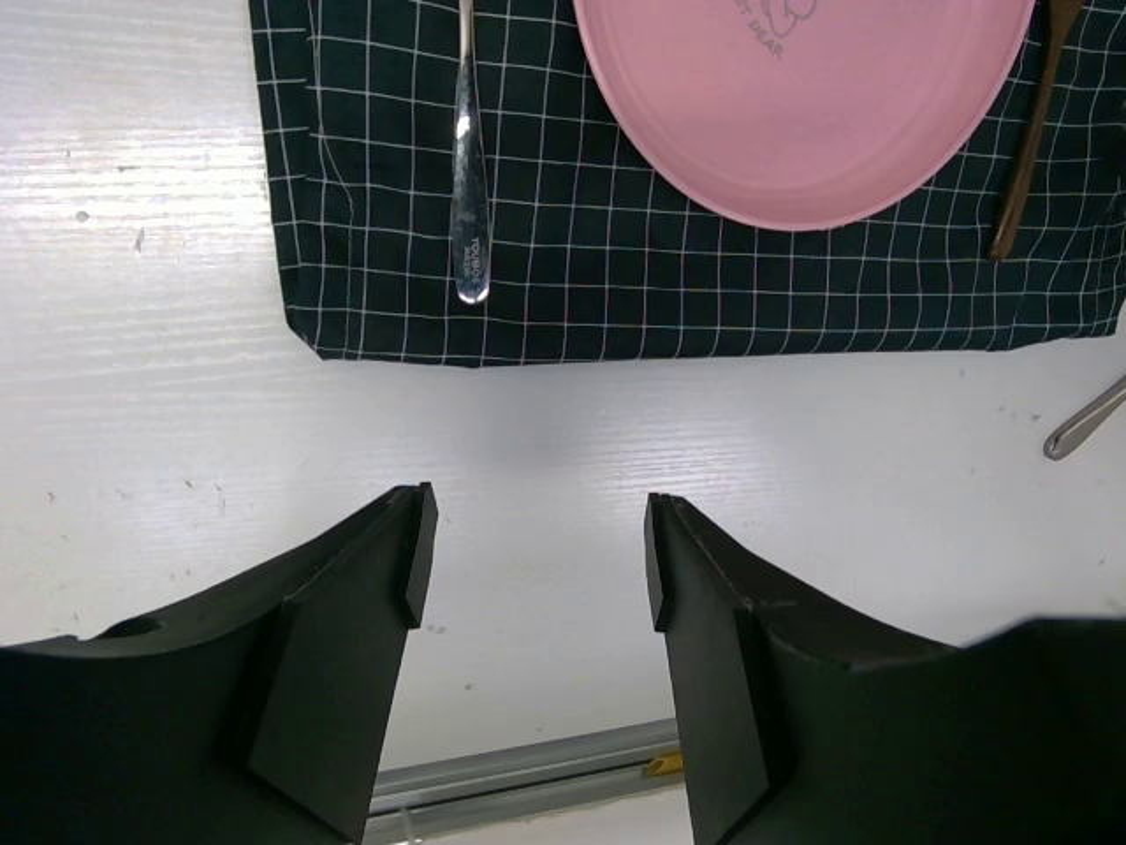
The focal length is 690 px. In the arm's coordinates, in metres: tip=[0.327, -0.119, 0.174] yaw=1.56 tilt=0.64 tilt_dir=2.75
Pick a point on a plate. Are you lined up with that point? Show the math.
Plate: at (796, 115)
Going straight down, the gripper lands at: (455, 367)
Error right in the image ≈ 0.148 m
Error up in the image ≈ 0.103 m
Image right, in the arm's axes = (cos(yaw), sin(yaw)) = (cos(1.56), sin(1.56)) = (0.011, 1.000)
Image up, in the arm's axes = (-sin(yaw), cos(yaw)) = (-1.000, 0.011)
Move = error right × image right + error up × image up = 0.148 × (0.011, 1.000) + 0.103 × (-1.000, 0.011) = (-0.101, 0.149) m
Goal = tip + move = (0.327, -0.119) + (-0.101, 0.149) = (0.226, 0.030) m
Length of the move = √((-0.101)² + 0.149²) = 0.180 m
Lined up (within 0.02 m)? 0.180 ≥ 0.02, so no
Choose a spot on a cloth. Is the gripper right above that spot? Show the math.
Cloth: at (611, 268)
Going straight down, the gripper lands at: (455, 367)
Error right in the image ≈ 0.067 m
Error up in the image ≈ 0.040 m
Image right, in the arm's axes = (cos(yaw), sin(yaw)) = (cos(1.56), sin(1.56)) = (0.011, 1.000)
Image up, in the arm's axes = (-sin(yaw), cos(yaw)) = (-1.000, 0.011)
Move = error right × image right + error up × image up = 0.067 × (0.011, 1.000) + 0.040 × (-1.000, 0.011) = (-0.039, 0.067) m
Goal = tip + move = (0.327, -0.119) + (-0.039, 0.067) = (0.288, -0.052) m
Length of the move = √((-0.039)² + 0.067²) = 0.078 m
Lined up (within 0.02 m)? 0.078 ≥ 0.02, so no
